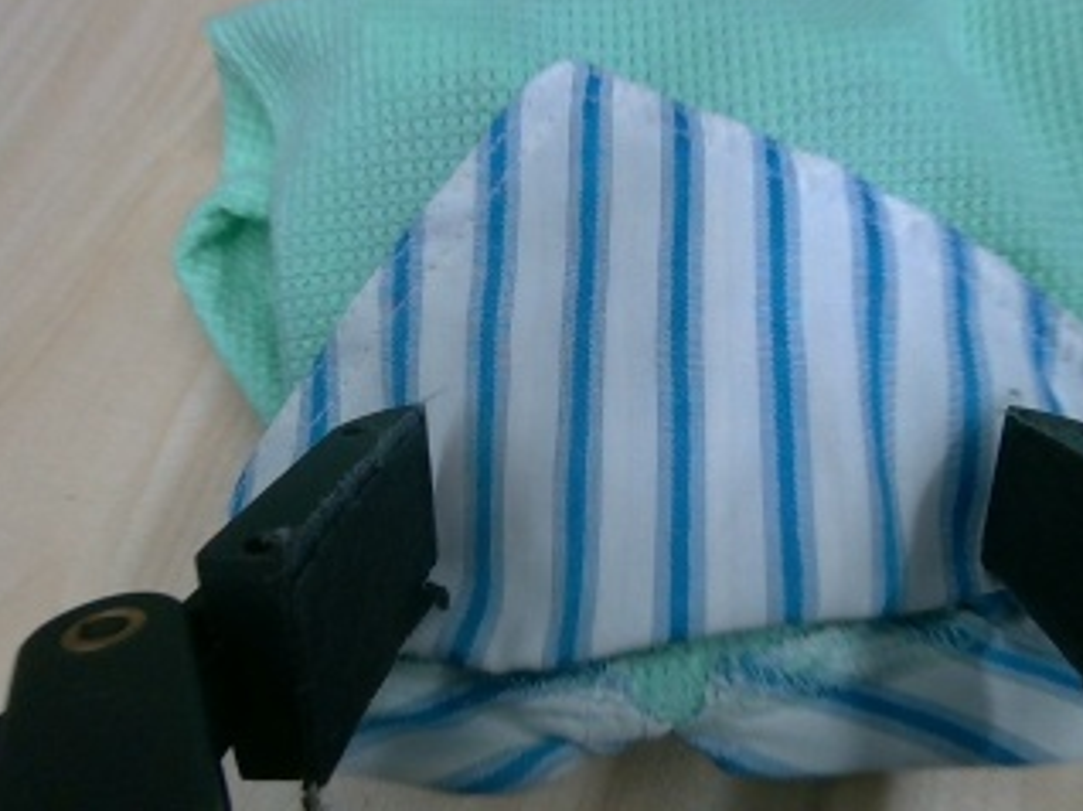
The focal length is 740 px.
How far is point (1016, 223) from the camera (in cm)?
11.5
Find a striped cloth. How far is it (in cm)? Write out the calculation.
Pixel: (713, 352)
Endpoints: (351, 305), (1065, 756)
Apparent size = sqrt((1065 - 351)^2 + (756 - 305)^2) = 845 px
Actual size ≈ 10.5 cm
Distance from the camera = focal length * actual size / apparent size = 740 * 10.5 / 845 = 9.2 cm
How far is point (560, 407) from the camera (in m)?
0.092
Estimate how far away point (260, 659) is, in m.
0.062
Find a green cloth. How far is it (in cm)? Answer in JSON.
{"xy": [985, 100], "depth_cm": 12.2}
